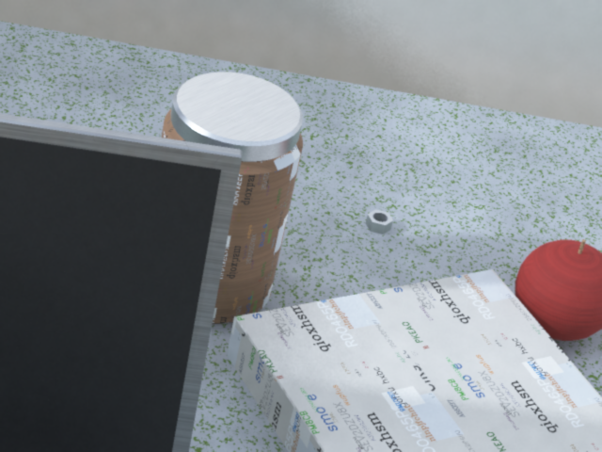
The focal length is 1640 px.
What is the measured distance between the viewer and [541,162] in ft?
4.151

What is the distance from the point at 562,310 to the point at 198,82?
27.5 cm

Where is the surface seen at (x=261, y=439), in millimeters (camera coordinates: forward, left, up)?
(966, 23, -125)

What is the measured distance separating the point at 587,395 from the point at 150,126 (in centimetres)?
39.4

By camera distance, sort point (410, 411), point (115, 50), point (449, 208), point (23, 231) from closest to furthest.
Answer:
point (23, 231), point (410, 411), point (449, 208), point (115, 50)

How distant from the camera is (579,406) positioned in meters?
0.990

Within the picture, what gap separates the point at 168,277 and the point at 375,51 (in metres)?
0.586

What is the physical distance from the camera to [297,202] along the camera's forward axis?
1164mm

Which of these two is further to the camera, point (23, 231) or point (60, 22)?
point (60, 22)

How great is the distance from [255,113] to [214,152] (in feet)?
0.596

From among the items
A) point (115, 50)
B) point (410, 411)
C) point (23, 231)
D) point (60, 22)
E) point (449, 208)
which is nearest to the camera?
point (23, 231)

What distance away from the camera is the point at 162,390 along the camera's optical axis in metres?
0.872

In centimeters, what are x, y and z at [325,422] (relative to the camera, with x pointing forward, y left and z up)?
(93.9, -1.4, -11.2)

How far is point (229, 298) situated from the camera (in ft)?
3.358

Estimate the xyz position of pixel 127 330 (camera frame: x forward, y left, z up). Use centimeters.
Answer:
(85.3, 9.0, -5.4)

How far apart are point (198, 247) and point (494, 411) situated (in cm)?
24.0

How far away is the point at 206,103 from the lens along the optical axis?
983 mm

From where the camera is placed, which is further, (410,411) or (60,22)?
(60,22)

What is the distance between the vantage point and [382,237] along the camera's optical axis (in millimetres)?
1149

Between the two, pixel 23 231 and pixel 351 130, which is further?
pixel 351 130

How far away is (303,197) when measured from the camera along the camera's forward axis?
1.171 meters

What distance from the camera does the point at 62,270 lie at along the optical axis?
835mm
